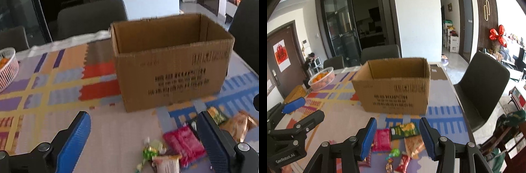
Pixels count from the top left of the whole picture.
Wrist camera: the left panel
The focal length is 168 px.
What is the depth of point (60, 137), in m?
0.080
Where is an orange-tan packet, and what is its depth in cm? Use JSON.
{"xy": [238, 125], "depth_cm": 26.1}
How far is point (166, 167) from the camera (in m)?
0.223
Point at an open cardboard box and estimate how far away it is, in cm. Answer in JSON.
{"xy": [170, 61], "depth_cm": 28.3}
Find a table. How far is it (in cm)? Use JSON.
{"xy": [77, 139], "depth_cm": 8.8}
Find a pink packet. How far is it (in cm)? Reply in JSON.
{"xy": [183, 143], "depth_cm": 27.0}
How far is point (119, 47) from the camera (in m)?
0.407
